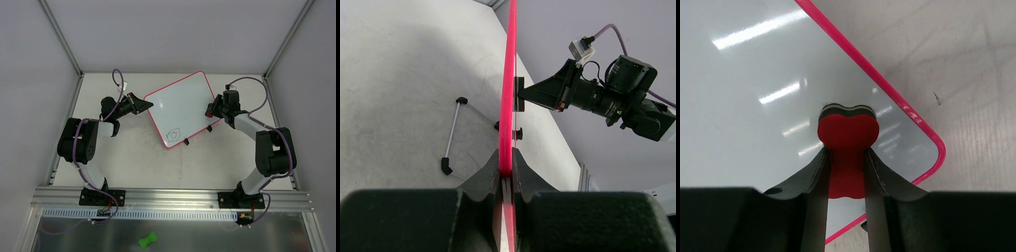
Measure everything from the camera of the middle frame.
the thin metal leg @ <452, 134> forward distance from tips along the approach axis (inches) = 4.9
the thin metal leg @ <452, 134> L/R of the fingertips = left
